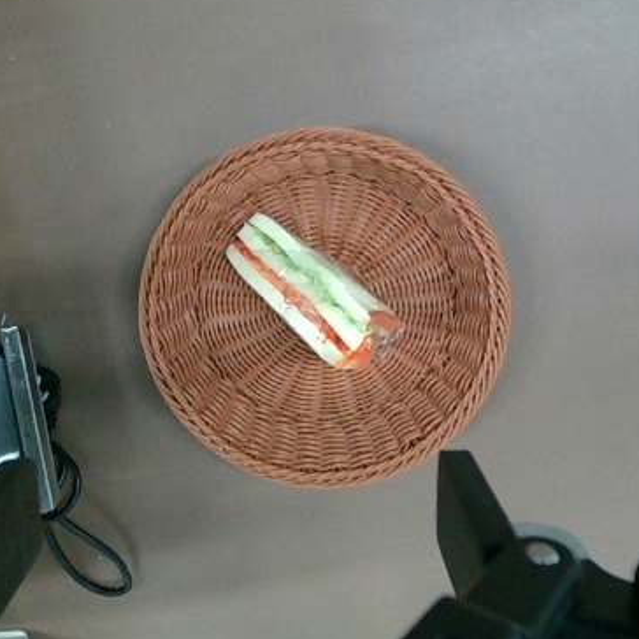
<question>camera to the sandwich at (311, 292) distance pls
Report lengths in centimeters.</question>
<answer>It's roughly 49.3 cm from the lens.</answer>
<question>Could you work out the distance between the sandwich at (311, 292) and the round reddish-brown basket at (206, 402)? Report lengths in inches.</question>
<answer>Approximately 5.9 in.</answer>
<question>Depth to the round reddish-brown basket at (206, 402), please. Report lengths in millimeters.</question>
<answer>It's roughly 565 mm from the lens.</answer>
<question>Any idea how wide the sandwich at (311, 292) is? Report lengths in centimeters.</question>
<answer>roughly 5.6 cm</answer>
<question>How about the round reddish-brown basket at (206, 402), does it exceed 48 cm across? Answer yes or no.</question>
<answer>No.</answer>
